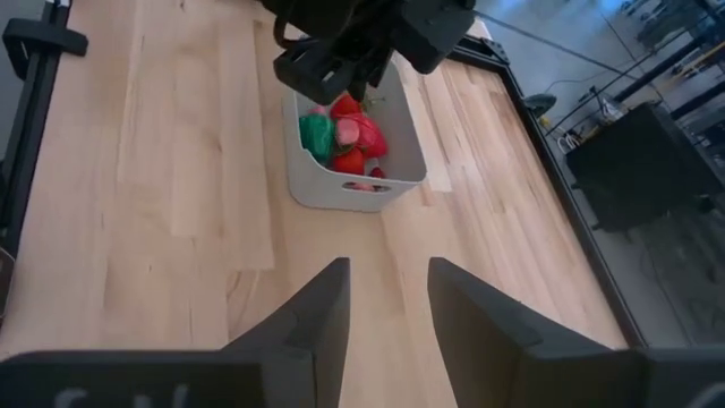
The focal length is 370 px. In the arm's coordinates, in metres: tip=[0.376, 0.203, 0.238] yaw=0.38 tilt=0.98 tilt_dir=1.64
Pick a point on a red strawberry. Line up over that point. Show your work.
Red strawberry: pixel (348, 163)
Spot straight below the gripper: (245, 373)
Error right in the image ~ 0.075 m
Error up in the image ~ 0.223 m
Image right, in the arm's axes = (cos(yaw), sin(yaw)) = (cos(0.38), sin(0.38)) = (0.929, 0.371)
Image up, in the arm's axes = (-sin(yaw), cos(yaw)) = (-0.371, 0.929)
Move = error right * image right + error up * image up = 0.075 * (0.929, 0.371) + 0.223 * (-0.371, 0.929) = (-0.013, 0.235) m
Target = tip + move = (0.376, 0.203) + (-0.013, 0.235) = (0.363, 0.438) m
Length of the move = sqrt((-0.013)**2 + 0.235**2) = 0.235 m
Lined up before moving (within 0.02 m)? 0.235 >= 0.02, so no
